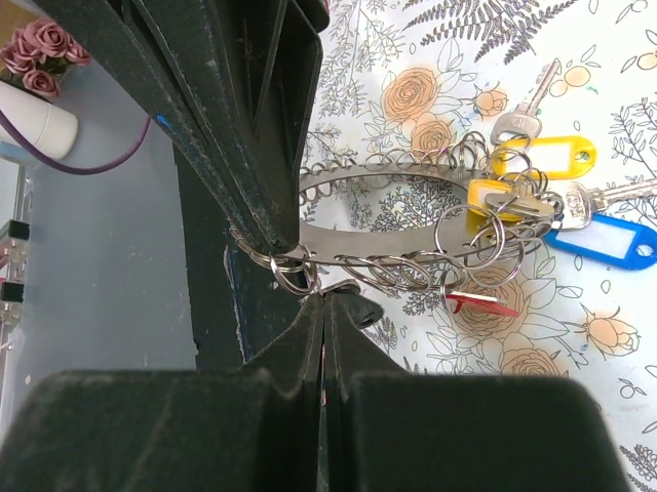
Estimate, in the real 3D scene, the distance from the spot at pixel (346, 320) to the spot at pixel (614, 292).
About 14.1 cm
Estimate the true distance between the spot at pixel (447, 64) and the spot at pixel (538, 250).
About 13.6 cm
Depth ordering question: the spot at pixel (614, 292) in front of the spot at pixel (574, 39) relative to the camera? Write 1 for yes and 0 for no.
1
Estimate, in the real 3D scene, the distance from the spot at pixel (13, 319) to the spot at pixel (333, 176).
About 58.1 cm
